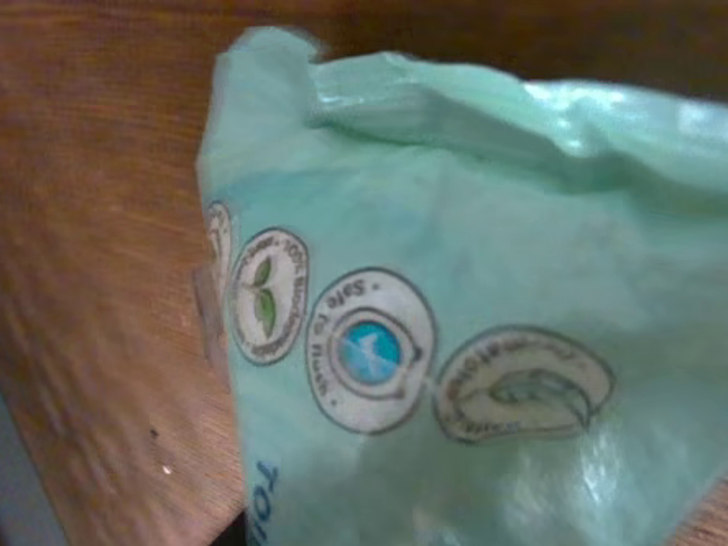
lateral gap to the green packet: 0.02 m to the right
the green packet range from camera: 0.07 m
